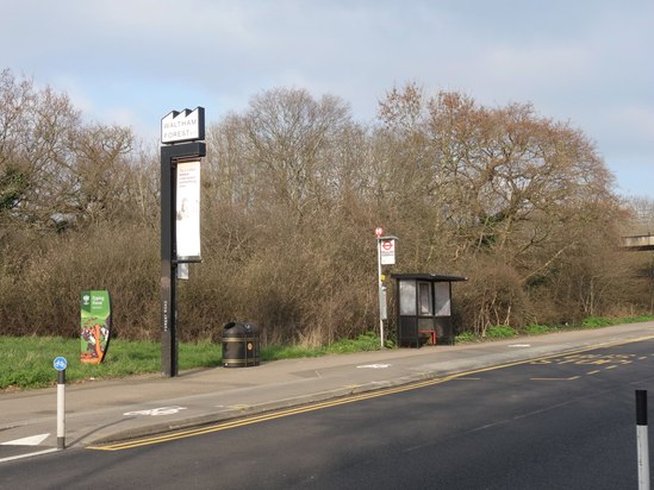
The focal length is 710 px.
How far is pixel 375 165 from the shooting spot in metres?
33.1

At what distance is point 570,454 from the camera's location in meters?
7.68

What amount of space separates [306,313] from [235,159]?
728 inches

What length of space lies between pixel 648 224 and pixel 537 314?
79.0 feet

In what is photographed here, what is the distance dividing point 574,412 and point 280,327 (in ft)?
43.3

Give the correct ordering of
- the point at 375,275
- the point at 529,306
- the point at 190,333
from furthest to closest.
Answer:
the point at 529,306
the point at 375,275
the point at 190,333

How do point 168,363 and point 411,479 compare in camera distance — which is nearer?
point 411,479

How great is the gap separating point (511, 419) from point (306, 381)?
546 centimetres

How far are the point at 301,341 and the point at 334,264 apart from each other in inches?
165

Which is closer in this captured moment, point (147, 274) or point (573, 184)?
point (147, 274)

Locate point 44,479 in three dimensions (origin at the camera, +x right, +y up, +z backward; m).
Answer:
(-2.75, -2.29, -6.90)

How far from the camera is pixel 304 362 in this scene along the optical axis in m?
18.4

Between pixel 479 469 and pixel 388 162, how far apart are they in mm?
26392

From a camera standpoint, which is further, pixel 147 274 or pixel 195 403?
pixel 147 274

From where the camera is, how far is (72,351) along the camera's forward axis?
18343 mm

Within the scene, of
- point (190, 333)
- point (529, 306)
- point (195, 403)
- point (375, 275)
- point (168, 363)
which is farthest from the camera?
point (529, 306)

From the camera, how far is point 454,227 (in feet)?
110

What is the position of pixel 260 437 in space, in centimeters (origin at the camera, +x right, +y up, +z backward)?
(-85, -245, -900)

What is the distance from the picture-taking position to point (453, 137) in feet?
111

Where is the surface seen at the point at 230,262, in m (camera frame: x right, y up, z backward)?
(-3.25, -0.58, -23.86)

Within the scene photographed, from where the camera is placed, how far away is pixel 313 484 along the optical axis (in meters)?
6.58

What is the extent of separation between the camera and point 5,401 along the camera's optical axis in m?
12.0

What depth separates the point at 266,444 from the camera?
8.53 metres
